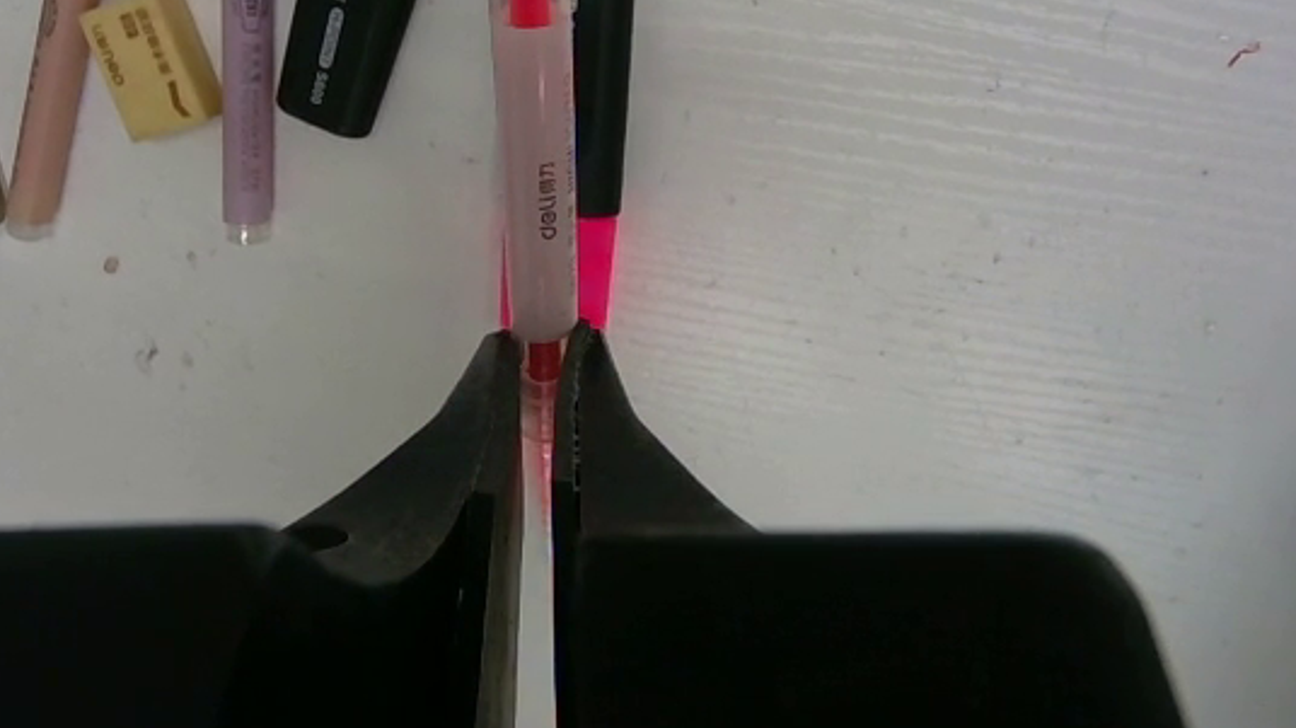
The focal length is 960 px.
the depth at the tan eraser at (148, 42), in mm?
221 millimeters
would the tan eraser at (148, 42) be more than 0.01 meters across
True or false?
true
